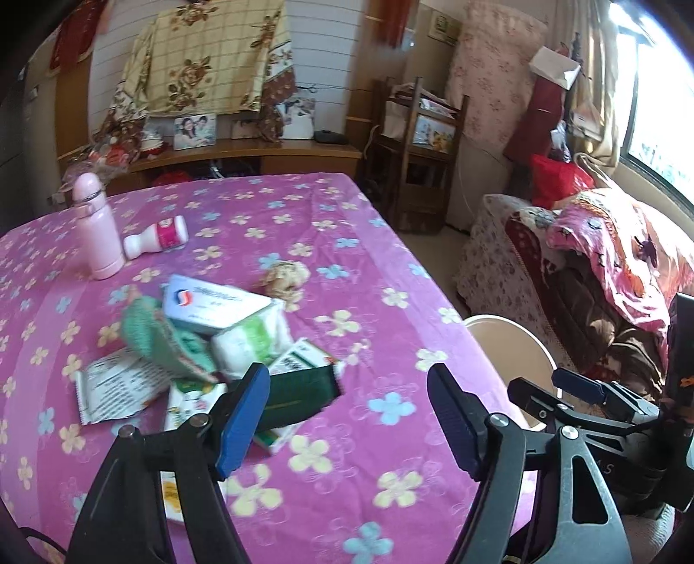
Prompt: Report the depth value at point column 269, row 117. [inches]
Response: About 46.2 in from the camera.

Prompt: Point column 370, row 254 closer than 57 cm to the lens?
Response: yes

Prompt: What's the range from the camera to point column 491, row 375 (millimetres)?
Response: That's 284 mm.

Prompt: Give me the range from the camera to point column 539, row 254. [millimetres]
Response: I'd estimate 645 mm.

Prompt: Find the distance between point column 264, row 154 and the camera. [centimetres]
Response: Roughly 120.9 cm from the viewpoint.

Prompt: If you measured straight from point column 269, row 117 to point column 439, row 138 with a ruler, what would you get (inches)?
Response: Roughly 37.8 in.

